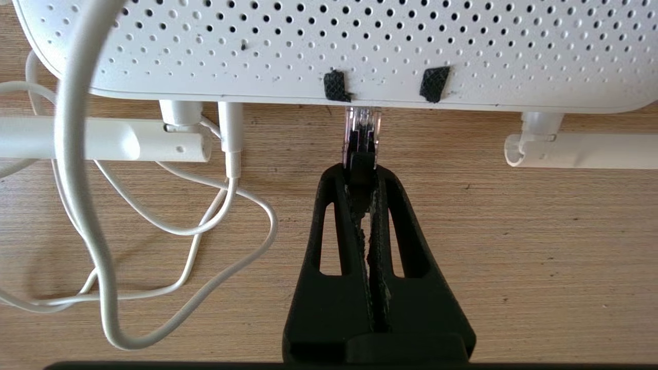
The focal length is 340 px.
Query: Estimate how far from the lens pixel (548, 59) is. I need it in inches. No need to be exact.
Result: 4 inches
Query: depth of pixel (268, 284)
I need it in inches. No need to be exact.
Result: 8 inches
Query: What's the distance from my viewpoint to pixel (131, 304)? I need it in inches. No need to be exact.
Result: 8 inches
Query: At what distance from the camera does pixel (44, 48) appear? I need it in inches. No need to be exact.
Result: 4 inches
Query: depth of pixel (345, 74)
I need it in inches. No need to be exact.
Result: 5 inches
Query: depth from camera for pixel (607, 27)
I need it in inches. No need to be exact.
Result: 4 inches
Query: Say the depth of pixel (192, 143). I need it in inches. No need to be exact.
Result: 5 inches
